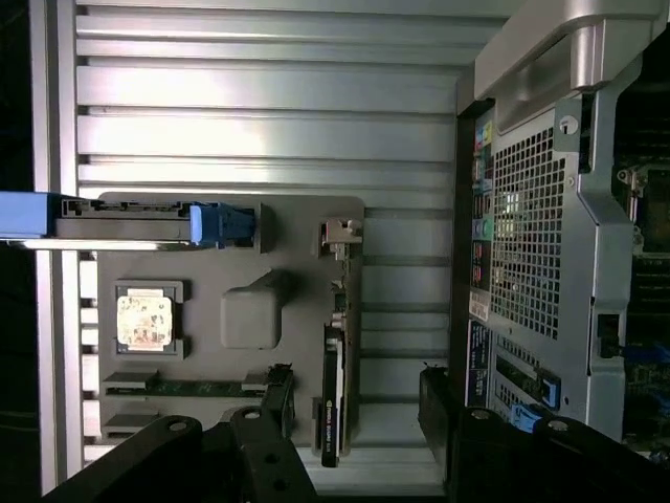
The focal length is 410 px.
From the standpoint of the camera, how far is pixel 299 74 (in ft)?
1.102

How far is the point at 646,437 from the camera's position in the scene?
13.37 inches

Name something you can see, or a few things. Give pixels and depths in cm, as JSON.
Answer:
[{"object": "grey parts tray", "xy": [297, 236], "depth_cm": 34.1}, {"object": "gpu", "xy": [330, 410], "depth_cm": 27.2}, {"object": "square processor chip", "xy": [144, 320], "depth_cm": 32.5}, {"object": "ribbed metal counter", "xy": [262, 126], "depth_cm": 33.9}, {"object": "open computer case", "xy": [535, 210], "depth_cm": 23.1}]

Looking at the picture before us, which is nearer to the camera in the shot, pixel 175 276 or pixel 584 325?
pixel 584 325

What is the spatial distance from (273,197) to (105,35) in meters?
0.193

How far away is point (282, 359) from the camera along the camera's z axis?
346 millimetres

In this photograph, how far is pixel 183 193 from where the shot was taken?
33.7cm

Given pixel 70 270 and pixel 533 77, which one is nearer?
pixel 533 77

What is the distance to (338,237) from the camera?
22.0 cm

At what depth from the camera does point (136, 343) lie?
0.326 meters

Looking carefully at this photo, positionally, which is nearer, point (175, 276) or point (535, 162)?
point (535, 162)

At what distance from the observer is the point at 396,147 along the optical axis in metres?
0.340

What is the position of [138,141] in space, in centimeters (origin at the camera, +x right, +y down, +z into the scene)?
(-16.2, -9.5, 33.9)

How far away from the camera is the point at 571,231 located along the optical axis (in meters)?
0.197

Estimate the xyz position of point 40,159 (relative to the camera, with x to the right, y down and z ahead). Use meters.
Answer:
(-0.243, -0.080, 0.337)

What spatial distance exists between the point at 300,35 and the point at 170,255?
209mm

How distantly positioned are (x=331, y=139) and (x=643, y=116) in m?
0.248

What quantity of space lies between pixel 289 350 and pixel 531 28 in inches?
10.84
